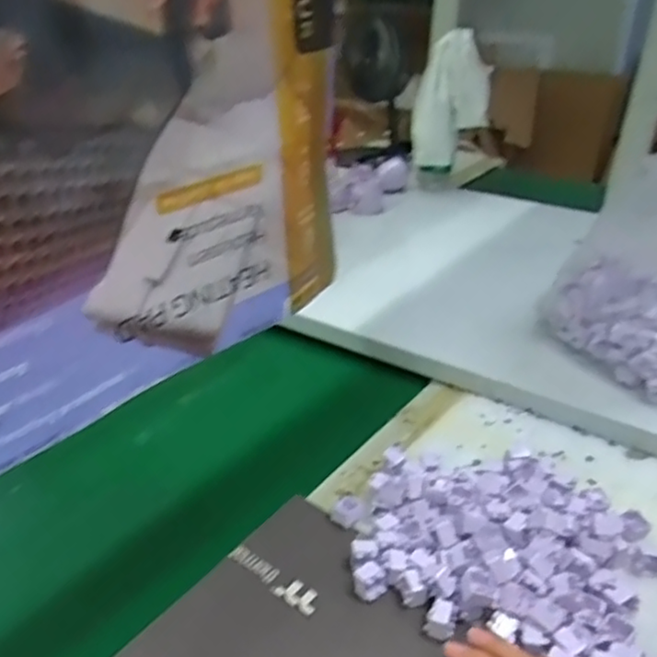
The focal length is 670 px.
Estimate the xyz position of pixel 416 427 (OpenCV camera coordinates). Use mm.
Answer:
(91, 103, 699)

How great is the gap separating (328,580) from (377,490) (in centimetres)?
9.1

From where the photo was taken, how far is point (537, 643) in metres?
0.455

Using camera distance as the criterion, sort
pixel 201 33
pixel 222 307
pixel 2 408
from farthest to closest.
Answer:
pixel 222 307 > pixel 201 33 > pixel 2 408

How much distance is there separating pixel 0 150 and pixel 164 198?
0.085 meters

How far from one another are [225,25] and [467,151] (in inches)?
51.27

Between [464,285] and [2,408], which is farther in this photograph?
[464,285]

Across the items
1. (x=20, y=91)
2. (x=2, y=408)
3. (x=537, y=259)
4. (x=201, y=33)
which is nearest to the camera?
(x=20, y=91)

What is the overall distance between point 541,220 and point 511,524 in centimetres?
71.3

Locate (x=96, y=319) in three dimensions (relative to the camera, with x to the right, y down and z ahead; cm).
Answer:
(-11.0, -0.4, 31.5)

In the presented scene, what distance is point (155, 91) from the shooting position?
0.998 feet

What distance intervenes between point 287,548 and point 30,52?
407 mm

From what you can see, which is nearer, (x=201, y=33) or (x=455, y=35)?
(x=201, y=33)

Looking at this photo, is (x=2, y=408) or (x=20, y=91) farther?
(x=2, y=408)

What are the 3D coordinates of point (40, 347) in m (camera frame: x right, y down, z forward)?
(-0.128, 0.008, 0.293)

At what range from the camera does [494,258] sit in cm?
115.1

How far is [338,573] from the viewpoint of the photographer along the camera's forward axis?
51.8 centimetres

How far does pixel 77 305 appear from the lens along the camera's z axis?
0.303m

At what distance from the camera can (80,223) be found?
11.58 inches

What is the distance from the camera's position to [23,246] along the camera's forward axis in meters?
0.273

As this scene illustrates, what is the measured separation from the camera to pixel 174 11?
0.994 feet

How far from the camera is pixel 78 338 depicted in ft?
1.014
